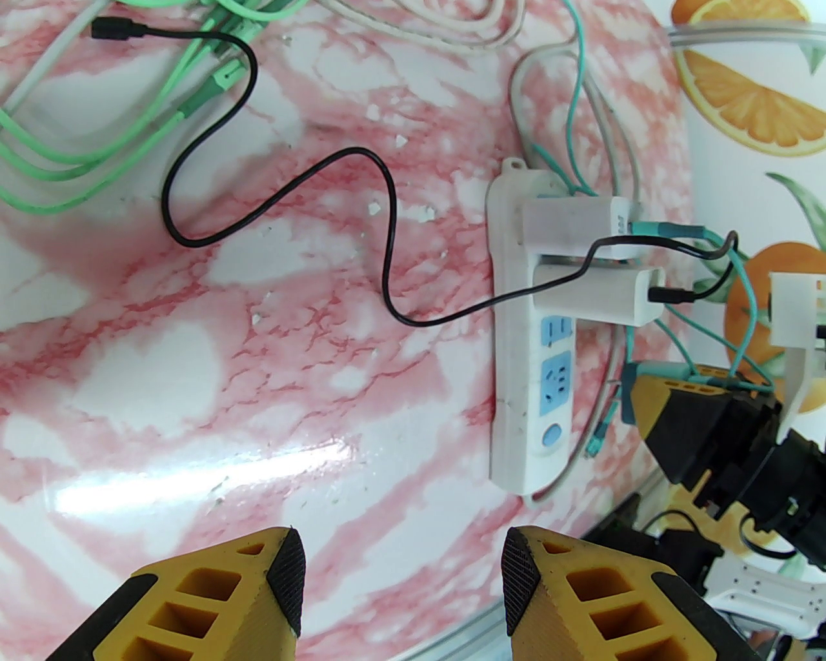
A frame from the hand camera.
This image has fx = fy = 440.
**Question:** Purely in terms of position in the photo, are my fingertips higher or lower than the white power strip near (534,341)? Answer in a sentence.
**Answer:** The fingertips are lower in the photo.

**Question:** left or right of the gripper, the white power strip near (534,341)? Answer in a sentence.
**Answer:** To bring the tool in line with the white power strip near (534,341), nudge it right.

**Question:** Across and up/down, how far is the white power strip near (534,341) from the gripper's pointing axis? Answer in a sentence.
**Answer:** In the gripper frame, pointing the fingers straight at the white power strip near (534,341) calls for a shift of 8.1 centimeters to the right and 2.3 centimeters down.

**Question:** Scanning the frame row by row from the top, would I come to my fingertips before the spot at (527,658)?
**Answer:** Yes.

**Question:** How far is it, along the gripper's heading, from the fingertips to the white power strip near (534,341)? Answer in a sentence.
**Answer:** The axial distance from the jaws to the white power strip near (534,341) is 13.2 centimeters.

